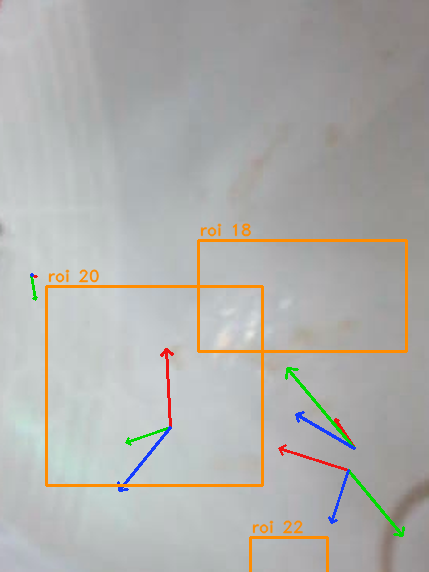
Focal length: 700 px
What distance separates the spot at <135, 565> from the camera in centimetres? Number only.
14
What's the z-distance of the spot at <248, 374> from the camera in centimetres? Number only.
11
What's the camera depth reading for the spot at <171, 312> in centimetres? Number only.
13
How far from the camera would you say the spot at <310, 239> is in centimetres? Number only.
10
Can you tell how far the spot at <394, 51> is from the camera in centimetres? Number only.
9
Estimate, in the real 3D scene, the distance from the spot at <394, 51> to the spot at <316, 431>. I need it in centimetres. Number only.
5
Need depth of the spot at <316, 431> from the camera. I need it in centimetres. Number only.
11
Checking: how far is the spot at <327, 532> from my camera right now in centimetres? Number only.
11
